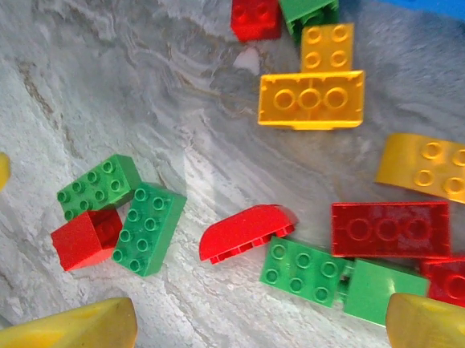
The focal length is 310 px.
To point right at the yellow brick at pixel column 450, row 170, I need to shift 107 millimeters to the right and 9 millimeters up.
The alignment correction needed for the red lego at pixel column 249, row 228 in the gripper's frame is 6 millimeters to the left and 30 millimeters down.
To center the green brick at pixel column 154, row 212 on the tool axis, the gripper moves 75 millimeters to the left and 37 millimeters down.
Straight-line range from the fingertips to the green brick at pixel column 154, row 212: 153 millimeters.
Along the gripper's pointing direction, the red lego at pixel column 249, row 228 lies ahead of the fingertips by 95 millimeters.
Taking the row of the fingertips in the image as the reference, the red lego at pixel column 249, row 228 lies above it.
